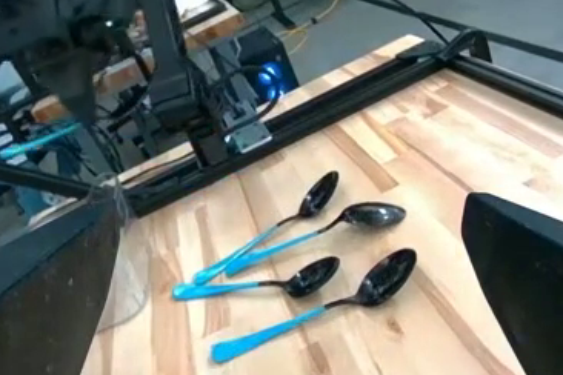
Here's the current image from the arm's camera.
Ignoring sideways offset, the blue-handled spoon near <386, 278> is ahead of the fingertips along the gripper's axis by 26.8 centimeters.
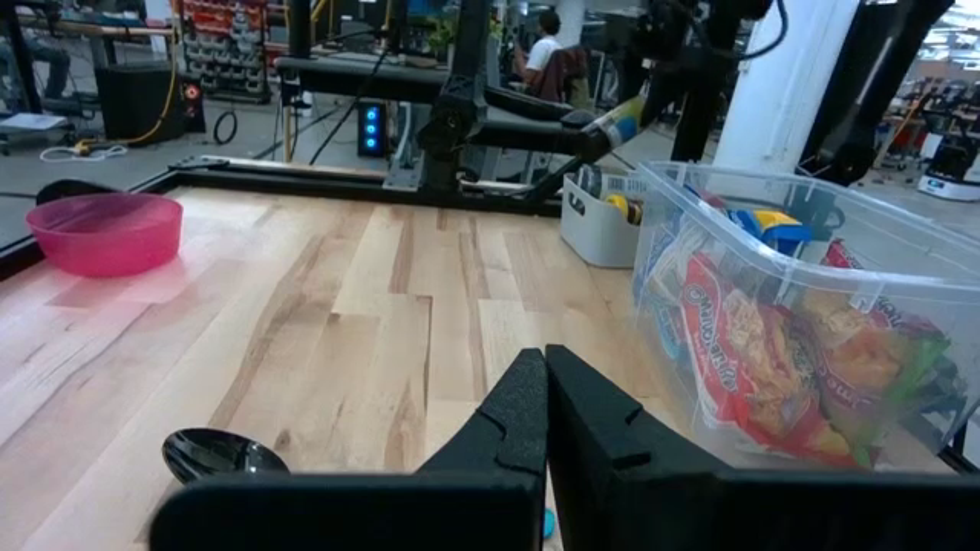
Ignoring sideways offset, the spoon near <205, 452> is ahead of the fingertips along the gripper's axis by 10.4 centimeters.
